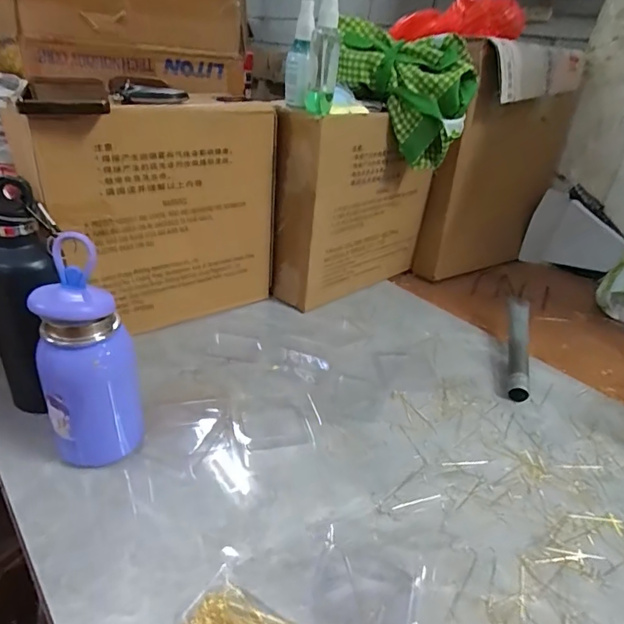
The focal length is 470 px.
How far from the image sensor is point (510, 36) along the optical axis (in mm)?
727

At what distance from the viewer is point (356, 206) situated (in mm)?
691

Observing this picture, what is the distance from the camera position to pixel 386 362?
0.61m

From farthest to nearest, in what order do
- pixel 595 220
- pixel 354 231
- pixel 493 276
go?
pixel 595 220
pixel 493 276
pixel 354 231

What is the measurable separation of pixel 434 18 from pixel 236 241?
468 millimetres

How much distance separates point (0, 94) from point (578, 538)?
79.3 cm

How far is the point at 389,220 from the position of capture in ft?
2.50

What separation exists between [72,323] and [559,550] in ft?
1.44

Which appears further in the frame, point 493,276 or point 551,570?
point 493,276

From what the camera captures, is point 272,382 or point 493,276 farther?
point 493,276

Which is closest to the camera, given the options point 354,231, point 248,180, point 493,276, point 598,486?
point 598,486

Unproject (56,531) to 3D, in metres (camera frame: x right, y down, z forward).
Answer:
(-0.205, 0.176, 0.378)

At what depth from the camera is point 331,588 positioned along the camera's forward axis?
1.157ft

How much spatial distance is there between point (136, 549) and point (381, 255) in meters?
0.56

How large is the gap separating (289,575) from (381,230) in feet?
1.75

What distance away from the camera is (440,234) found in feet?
2.72

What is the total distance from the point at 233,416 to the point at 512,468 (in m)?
0.29

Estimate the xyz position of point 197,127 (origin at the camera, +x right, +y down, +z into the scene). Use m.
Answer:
(-0.134, -0.216, 0.553)

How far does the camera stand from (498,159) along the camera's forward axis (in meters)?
0.85

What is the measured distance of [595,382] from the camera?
24.97 inches

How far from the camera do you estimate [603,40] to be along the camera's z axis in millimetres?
844

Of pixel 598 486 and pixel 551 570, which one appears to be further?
pixel 598 486

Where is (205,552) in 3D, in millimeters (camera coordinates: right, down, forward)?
(-83, 187, 366)
